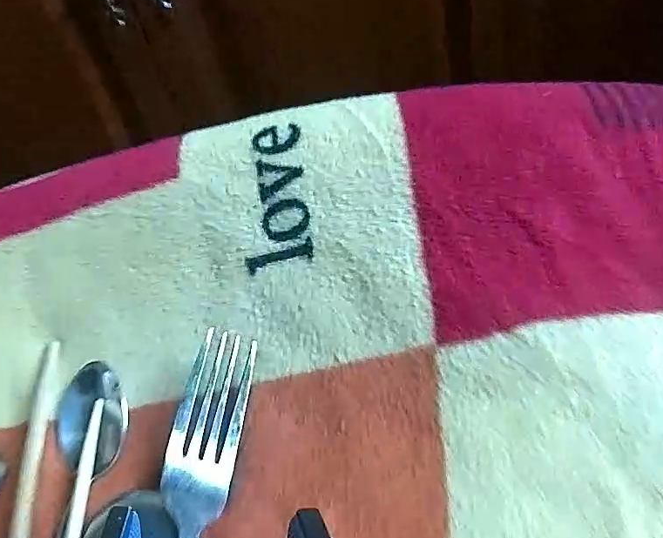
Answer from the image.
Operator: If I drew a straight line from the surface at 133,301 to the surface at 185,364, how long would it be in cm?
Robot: 3.2 cm.
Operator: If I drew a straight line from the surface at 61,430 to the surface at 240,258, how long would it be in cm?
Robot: 9.2 cm.
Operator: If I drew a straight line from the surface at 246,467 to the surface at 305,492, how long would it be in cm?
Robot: 2.2 cm.
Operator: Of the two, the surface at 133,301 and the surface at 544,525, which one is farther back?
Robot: The surface at 133,301.
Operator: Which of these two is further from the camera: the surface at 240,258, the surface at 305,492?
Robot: The surface at 240,258.
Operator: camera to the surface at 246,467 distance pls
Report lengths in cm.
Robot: 16.1 cm.
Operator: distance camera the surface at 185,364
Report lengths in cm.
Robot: 18.5 cm.
